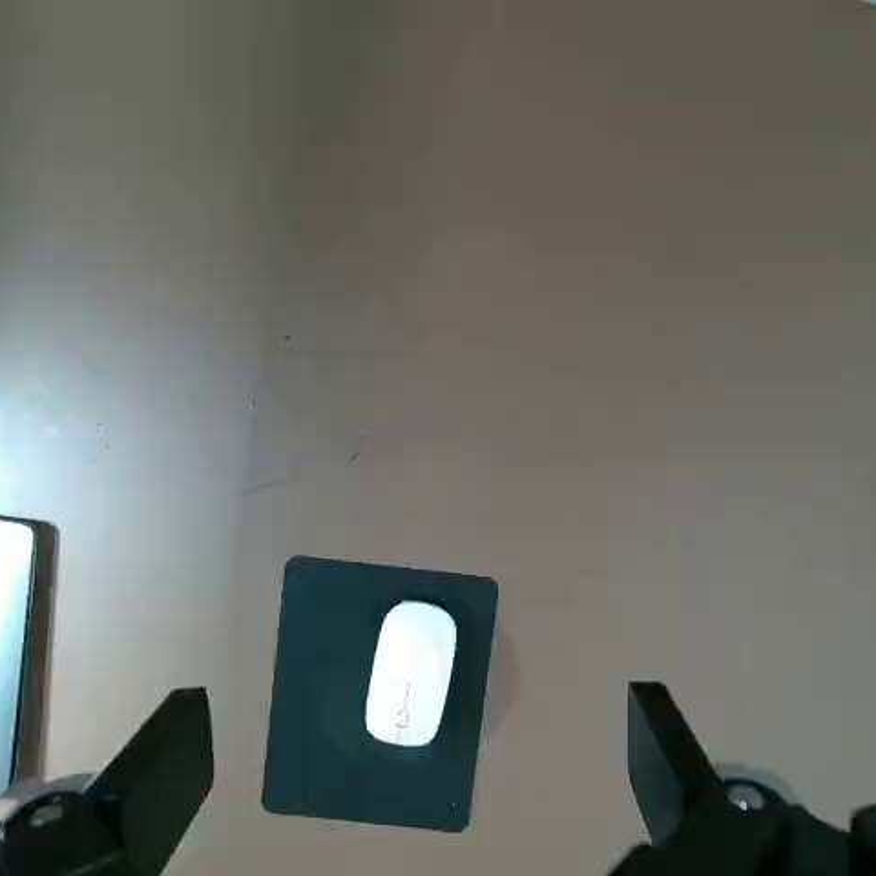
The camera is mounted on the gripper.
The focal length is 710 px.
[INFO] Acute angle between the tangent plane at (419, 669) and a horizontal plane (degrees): 2
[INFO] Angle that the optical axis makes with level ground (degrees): 86
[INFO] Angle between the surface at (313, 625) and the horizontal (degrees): 0
